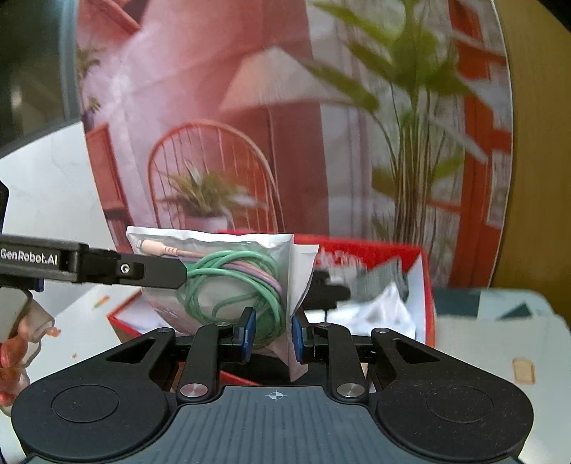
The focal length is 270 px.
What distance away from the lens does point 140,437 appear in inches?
1.49

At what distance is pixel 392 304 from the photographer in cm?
21.5

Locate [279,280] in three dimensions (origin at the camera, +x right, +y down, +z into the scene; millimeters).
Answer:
(2, 16, 141)

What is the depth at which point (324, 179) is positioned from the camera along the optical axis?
0.53 metres

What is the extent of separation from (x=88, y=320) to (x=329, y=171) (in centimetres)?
58.7

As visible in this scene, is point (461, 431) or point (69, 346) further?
point (69, 346)

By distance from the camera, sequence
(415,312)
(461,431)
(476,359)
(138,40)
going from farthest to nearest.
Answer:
(138,40)
(476,359)
(415,312)
(461,431)

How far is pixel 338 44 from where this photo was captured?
0.38m

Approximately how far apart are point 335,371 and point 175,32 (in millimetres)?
745

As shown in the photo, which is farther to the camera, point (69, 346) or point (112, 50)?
point (112, 50)

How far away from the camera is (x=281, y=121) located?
50.2cm

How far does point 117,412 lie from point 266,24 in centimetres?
61.0

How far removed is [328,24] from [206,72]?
0.959ft

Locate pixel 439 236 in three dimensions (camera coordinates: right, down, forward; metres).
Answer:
(0.336, -0.028, 0.472)

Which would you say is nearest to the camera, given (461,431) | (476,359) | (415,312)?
(461,431)

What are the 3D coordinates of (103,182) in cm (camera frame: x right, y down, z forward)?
(-62.6, -24.6, 81.1)

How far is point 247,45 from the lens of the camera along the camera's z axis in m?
0.44

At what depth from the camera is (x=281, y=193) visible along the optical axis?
0.59 meters

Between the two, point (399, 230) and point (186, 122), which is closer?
point (399, 230)

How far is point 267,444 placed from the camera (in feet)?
0.14

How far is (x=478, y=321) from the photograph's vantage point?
0.32 metres

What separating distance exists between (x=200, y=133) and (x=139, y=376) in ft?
2.06

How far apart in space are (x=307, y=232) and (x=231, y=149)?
25.9 cm
